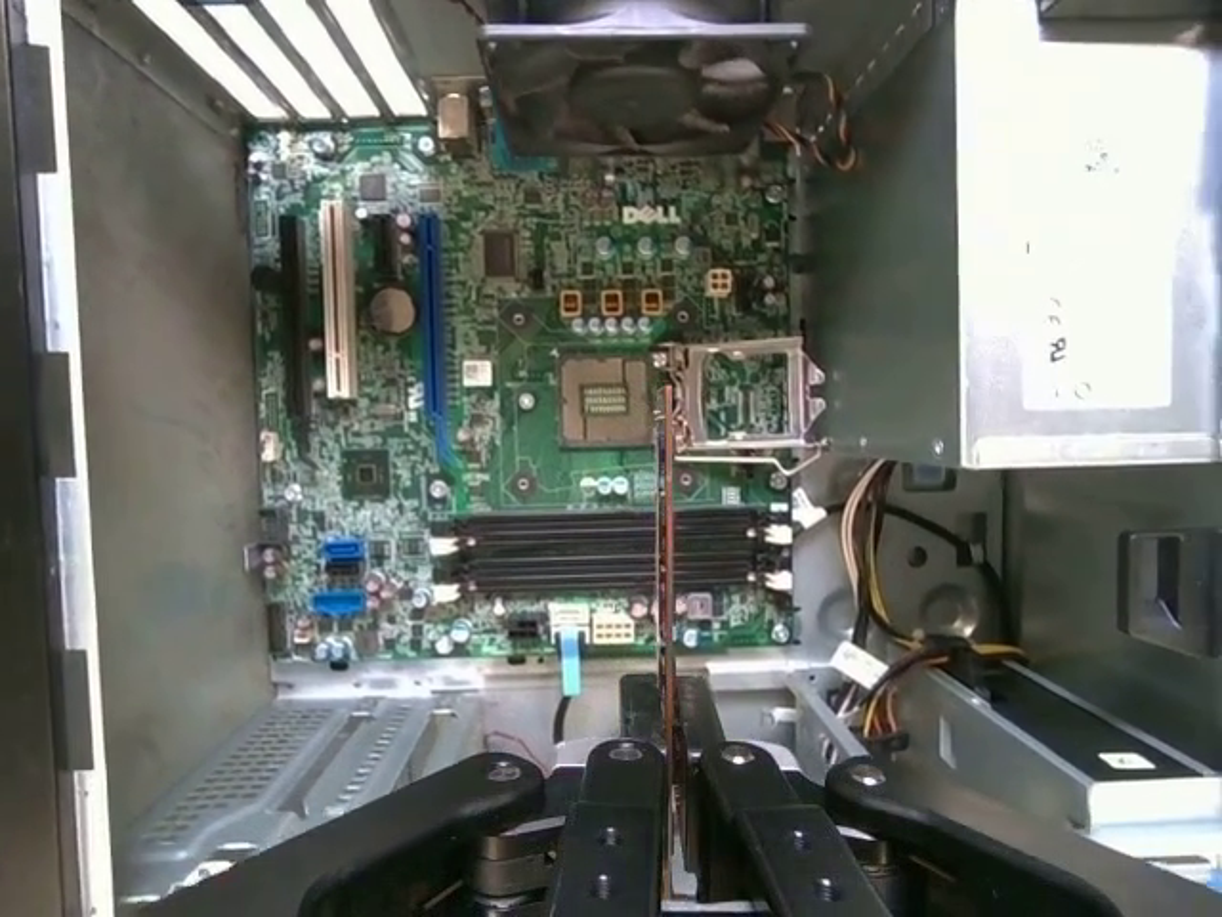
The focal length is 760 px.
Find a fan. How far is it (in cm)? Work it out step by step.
Pixel: (659, 77)
Edge pixels: (489, 78), (785, 78)
Size in pixels = 785 - 489 = 296 px
True size ≈ 9.0 cm
Distance = focal length × true size / size in pixels = 760 × 9.0 / 296 = 23.1 cm
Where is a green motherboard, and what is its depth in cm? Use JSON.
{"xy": [520, 291], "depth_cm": 34.4}
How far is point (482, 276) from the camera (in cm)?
34.3
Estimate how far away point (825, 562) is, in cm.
36.5
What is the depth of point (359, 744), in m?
0.303
